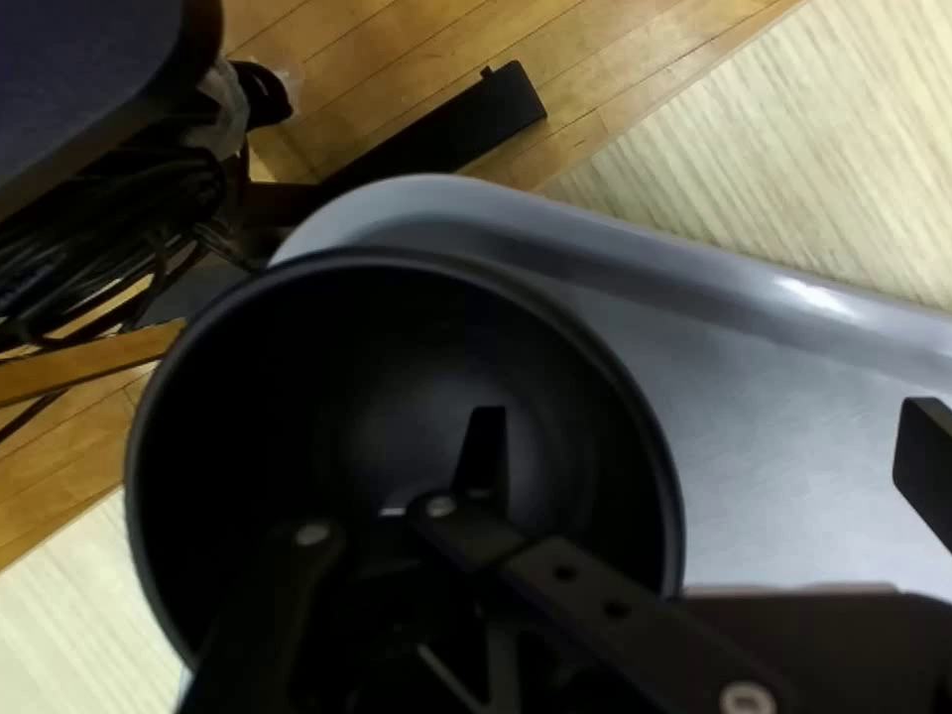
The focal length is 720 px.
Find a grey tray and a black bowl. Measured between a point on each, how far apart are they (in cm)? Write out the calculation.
Grey tray: at (778, 358), depth ≈ 19.8 cm
Black bowl: at (324, 380), depth ≈ 19.0 cm
Difference in the image plane ≈ 12.2 cm
Depth difference = 19.8 - 19.0 = 0.8 cm
Total distance = √(difference in the image plane² + depth difference²) = √(12.2² + 0.8²) = 12.2 cm
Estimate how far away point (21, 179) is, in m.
0.164
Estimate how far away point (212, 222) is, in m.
0.324
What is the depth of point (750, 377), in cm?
20.0
